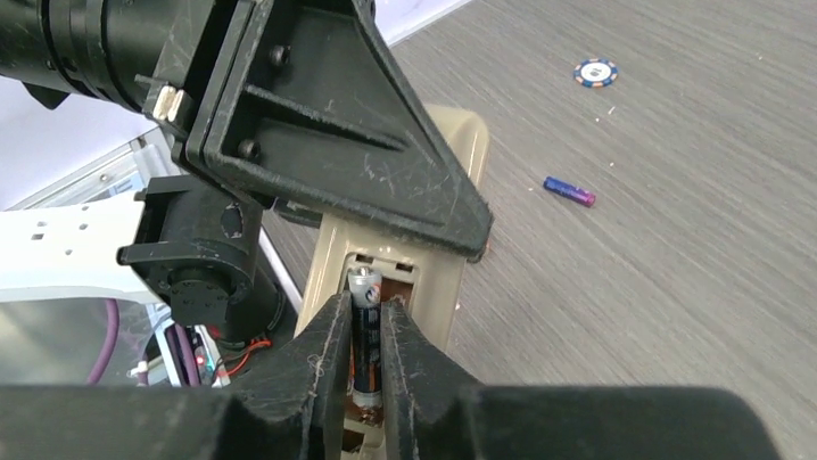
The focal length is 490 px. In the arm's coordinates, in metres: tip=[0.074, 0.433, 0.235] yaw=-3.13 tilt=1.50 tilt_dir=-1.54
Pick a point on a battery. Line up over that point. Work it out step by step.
Battery: pixel (365, 278)
Spot straight below the gripper: (363, 309)
Offset right in the picture ~ 0.004 m
Offset up in the picture ~ 0.003 m
Picture right, in the arm's axes = (cos(yaw), sin(yaw)) = (cos(-3.13), sin(-3.13)) = (-1.000, -0.012)
Picture up, in the arm's axes = (-sin(yaw), cos(yaw)) = (0.012, -1.000)
Move = offset right * picture right + offset up * picture up = 0.004 * (-1.000, -0.012) + 0.003 * (0.012, -1.000) = (-0.004, -0.003) m
New position = tip + move = (0.074, 0.433) + (-0.004, -0.003) = (0.070, 0.430) m
Distance to move = sqrt((-0.004)**2 + (-0.003)**2) = 0.005 m
Lined up before moving (within 0.02 m)? 0.005 < 0.02, so yes
